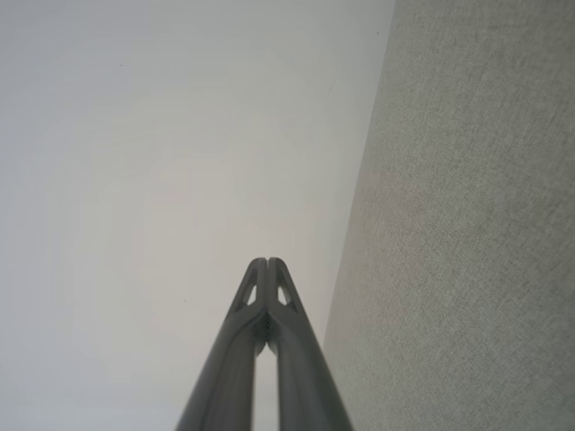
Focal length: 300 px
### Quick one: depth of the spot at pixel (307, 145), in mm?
About 532 mm

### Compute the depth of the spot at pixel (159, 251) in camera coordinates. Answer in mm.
About 573 mm

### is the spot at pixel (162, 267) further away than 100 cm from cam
No

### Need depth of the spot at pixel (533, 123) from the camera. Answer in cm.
About 13.9 cm

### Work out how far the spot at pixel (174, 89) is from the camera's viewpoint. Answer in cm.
About 46.6 cm

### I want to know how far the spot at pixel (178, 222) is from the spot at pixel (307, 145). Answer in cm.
About 28.4 cm

